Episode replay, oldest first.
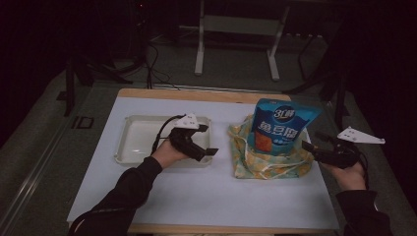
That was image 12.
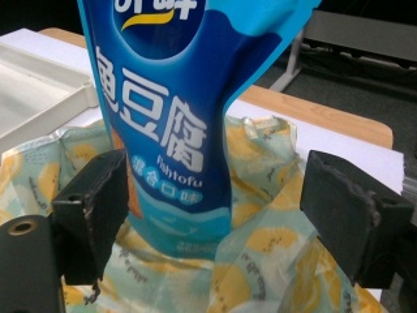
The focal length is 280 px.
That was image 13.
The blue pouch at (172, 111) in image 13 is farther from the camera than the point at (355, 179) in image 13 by 0.073 m.
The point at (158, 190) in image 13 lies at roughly 0.192 m from the camera.
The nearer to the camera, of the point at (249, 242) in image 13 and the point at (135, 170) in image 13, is the point at (249, 242) in image 13.
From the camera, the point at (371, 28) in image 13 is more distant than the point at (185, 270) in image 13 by 1.308 m.
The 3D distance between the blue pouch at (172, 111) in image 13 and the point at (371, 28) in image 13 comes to 1.682 m.
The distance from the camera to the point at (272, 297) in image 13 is 0.138 m.
